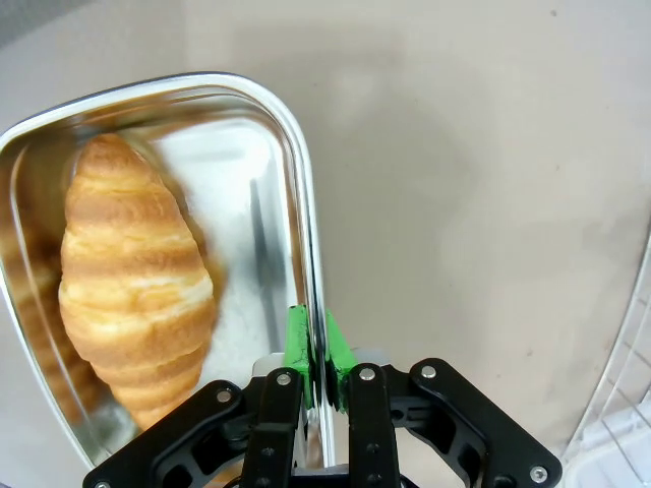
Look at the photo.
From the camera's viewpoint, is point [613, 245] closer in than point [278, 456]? No.
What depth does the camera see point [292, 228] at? 6.7 inches.
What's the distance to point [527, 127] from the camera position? 6.3 inches.
